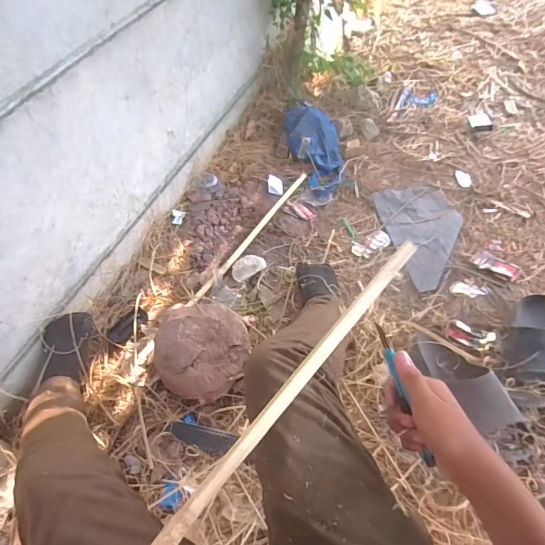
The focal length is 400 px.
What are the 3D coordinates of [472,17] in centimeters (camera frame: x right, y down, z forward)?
(83.8, -107.4, 188.8)

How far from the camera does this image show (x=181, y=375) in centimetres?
80.3

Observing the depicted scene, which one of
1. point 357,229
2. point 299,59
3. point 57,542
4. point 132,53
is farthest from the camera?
point 299,59

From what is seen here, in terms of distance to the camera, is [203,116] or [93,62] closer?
[93,62]

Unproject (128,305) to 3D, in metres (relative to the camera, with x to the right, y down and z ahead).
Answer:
(-0.388, 0.090, 1.026)

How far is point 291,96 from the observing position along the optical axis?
5.099 feet

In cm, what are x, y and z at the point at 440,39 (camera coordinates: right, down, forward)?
(68.1, -95.3, 181.7)

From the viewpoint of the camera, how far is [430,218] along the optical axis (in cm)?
117.7

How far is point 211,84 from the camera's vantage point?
1.281 m

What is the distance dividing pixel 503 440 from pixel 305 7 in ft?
4.564

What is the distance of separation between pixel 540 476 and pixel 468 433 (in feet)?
1.455

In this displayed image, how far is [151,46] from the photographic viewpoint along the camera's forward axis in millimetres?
962

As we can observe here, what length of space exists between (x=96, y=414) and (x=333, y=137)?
1.122 meters

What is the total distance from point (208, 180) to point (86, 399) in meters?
0.772

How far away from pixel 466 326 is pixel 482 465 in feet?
1.956

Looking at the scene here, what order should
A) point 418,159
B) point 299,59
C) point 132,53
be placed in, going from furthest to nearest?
point 299,59, point 418,159, point 132,53

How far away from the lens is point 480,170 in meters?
1.280

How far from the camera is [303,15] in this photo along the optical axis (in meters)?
1.432

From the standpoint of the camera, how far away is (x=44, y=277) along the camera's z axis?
0.831 metres

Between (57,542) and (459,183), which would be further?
(459,183)

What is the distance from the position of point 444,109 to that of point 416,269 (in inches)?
29.19

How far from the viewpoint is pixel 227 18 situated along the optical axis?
1255 millimetres

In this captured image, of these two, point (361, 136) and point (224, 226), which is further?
point (361, 136)
